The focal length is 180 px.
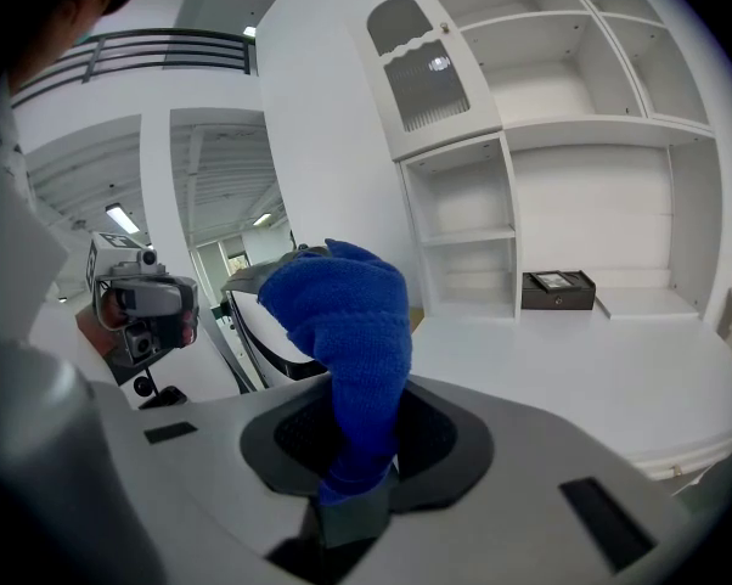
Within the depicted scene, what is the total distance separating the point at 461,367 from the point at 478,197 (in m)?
0.559

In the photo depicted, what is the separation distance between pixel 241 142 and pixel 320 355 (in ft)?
9.237

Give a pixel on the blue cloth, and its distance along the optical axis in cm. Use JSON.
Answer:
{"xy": [348, 327], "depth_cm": 7.8}

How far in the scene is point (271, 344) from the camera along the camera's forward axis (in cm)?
64.7

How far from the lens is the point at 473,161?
1.517 ft

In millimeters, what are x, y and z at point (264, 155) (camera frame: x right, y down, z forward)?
(-1489, -1977, 2093)

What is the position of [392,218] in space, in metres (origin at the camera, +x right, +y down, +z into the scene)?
(0.119, -0.340, 0.798)

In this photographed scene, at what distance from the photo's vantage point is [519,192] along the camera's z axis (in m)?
0.464

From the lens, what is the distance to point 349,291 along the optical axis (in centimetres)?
8.3

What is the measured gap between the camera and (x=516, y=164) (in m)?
0.430

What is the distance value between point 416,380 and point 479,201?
68.8cm

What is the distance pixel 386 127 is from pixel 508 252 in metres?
0.584

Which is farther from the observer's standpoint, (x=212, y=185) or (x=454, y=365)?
(x=212, y=185)

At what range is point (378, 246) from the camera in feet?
2.947

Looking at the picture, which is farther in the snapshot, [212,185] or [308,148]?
[212,185]

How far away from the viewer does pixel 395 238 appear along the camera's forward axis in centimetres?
82.5

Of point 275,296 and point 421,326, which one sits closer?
point 275,296

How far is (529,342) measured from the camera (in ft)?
1.171
